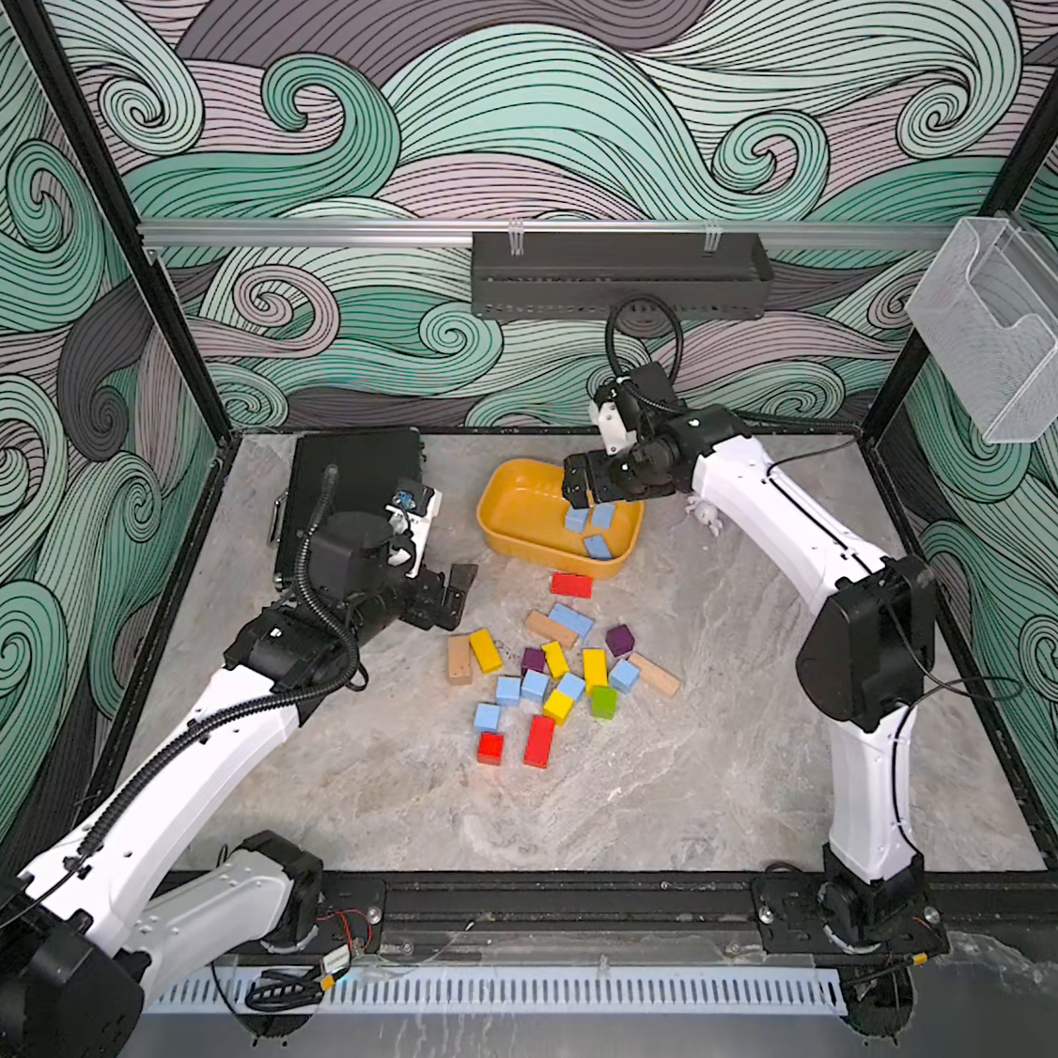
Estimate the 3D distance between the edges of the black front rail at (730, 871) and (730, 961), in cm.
8.6
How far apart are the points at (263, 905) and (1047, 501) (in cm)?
101.2
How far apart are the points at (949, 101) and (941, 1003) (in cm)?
102.8
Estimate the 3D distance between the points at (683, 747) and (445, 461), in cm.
59.7
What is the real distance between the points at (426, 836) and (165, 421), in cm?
74.7
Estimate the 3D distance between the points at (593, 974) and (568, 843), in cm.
12.7
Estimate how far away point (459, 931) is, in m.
0.737
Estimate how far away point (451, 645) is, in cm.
94.3
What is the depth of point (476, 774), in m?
0.850
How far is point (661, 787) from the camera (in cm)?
84.6
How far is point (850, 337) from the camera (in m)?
1.136
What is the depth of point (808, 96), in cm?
86.0
